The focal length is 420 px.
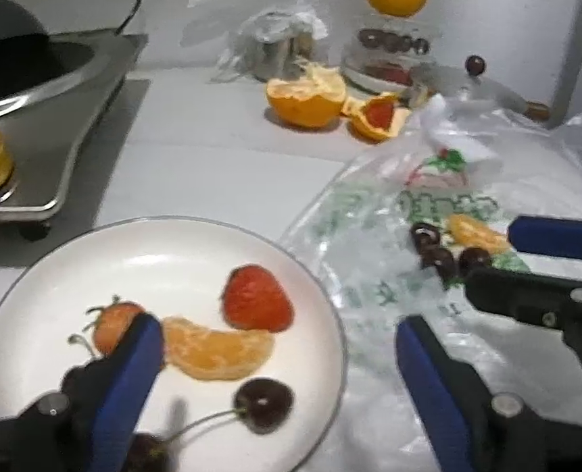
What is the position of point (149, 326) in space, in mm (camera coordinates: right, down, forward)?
(-39, 25, 108)

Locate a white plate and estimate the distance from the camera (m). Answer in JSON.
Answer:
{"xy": [23, 322], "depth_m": 0.190}

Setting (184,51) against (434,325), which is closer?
(434,325)

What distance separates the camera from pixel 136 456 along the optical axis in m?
0.139

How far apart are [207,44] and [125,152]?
1.093 feet

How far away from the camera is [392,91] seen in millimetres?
571

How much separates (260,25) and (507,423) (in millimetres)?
579

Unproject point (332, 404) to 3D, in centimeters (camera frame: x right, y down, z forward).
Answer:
(1.8, 7.4, 17.1)

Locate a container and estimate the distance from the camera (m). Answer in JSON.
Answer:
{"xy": [390, 58], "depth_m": 0.573}

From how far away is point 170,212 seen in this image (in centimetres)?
32.2

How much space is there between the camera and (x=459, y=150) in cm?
30.1

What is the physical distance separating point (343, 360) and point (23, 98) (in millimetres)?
311

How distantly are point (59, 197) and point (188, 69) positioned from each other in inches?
19.04

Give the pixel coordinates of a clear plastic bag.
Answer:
(368, 254)

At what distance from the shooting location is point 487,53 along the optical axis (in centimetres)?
75.7

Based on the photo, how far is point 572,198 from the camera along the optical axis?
31.9 cm

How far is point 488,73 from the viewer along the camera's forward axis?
790mm

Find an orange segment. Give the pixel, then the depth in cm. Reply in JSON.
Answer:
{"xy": [215, 352], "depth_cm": 18.9}

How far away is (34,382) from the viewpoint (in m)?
0.175

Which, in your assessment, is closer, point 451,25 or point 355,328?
point 355,328
